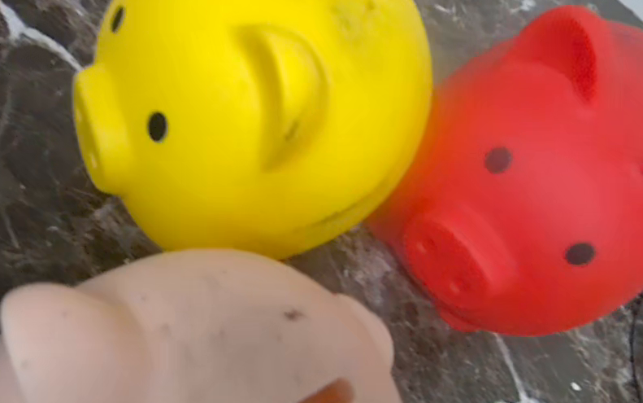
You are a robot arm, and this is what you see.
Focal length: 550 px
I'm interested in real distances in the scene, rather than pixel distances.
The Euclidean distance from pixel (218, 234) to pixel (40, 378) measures 9.0cm.
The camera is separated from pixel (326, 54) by 15.3cm.
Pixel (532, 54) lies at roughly 20.2cm from the camera.
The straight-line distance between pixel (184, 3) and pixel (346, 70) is 4.6cm.
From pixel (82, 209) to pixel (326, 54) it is 11.2cm.
